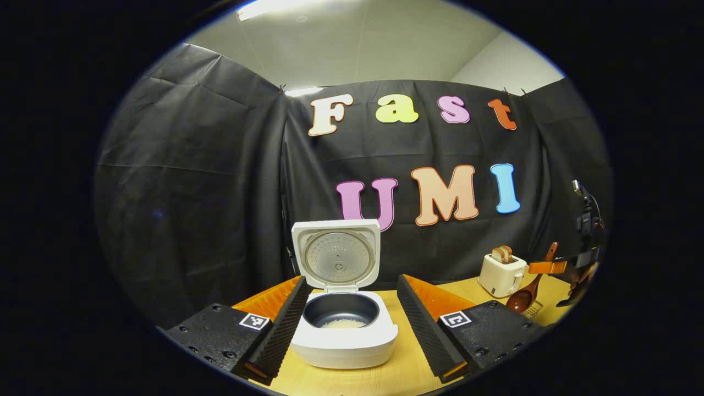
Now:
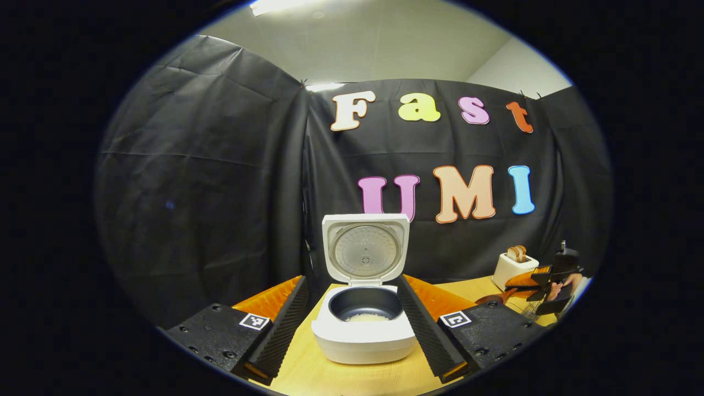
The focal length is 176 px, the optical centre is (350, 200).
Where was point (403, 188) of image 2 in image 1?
[381, 192]
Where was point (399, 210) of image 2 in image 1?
[378, 214]
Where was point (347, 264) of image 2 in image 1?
[320, 271]
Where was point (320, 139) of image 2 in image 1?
[298, 145]
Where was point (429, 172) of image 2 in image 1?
[407, 175]
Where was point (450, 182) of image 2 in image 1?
[429, 184]
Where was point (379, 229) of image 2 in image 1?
[349, 236]
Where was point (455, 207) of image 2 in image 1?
[435, 208]
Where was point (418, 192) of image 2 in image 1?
[396, 195]
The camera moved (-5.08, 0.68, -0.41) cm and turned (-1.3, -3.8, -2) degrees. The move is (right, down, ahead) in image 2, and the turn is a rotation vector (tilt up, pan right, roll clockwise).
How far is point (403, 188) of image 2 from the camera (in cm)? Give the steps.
Match in image 1: (381, 192)
Lens distortion: small
Without the rotation = (381, 192) rotated by (1.3, 3.8, 2) degrees = (394, 189)
Parallax in x = 394 - 403 = -9 px, too small to triangulate
Depth ≈ 76.5 cm
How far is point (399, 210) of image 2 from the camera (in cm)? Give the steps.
Match in image 1: (378, 214)
Lens distortion: small
Without the rotation = (378, 214) rotated by (1.3, 3.8, 2) degrees = (390, 211)
Parallax in x = 390 - 399 = -9 px, too small to triangulate
Depth ≈ 78.9 cm
